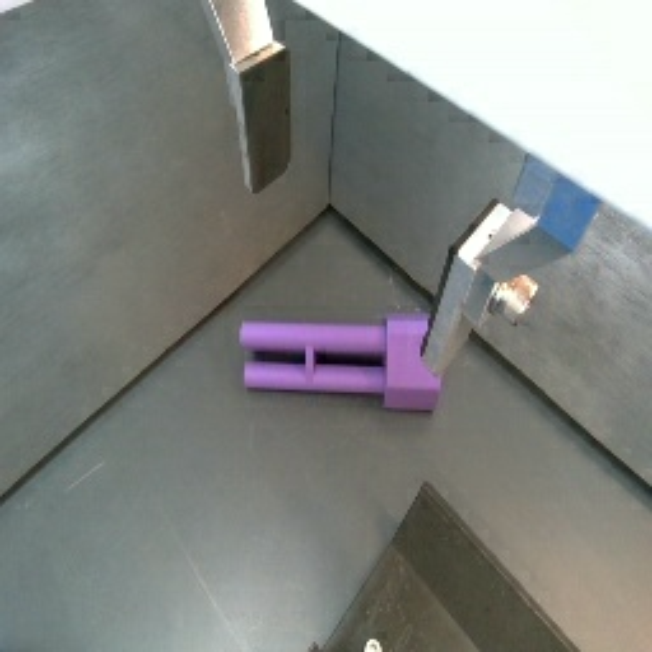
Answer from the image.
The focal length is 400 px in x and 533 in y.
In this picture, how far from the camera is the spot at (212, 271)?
It's about 0.348 m away.
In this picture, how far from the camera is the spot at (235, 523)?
It's about 0.276 m away.
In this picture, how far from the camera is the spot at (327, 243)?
It's about 0.396 m away.
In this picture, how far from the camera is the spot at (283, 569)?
It's about 0.263 m away.
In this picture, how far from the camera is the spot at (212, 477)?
It's about 0.291 m away.
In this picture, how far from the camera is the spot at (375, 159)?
It's about 0.381 m away.
